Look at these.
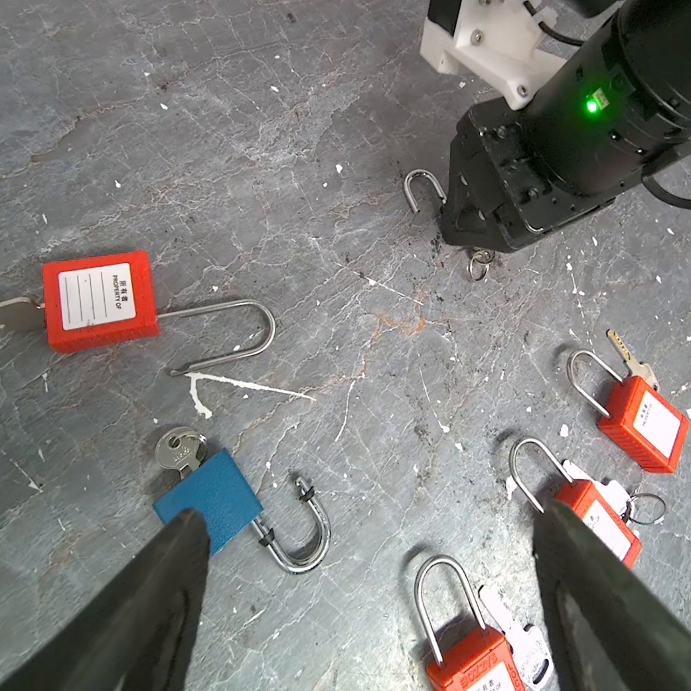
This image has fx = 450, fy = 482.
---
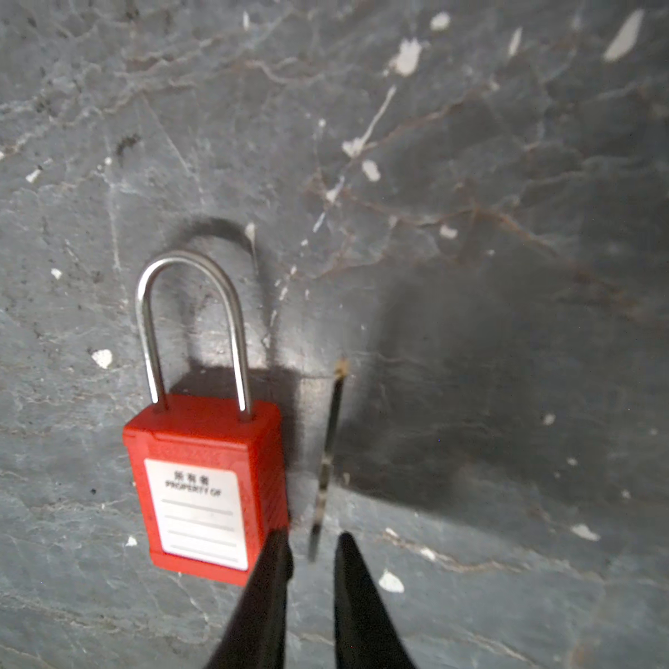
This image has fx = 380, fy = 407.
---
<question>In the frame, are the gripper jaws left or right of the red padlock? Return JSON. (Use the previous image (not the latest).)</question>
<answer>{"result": "left"}</answer>
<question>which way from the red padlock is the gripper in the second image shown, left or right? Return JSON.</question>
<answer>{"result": "right"}</answer>
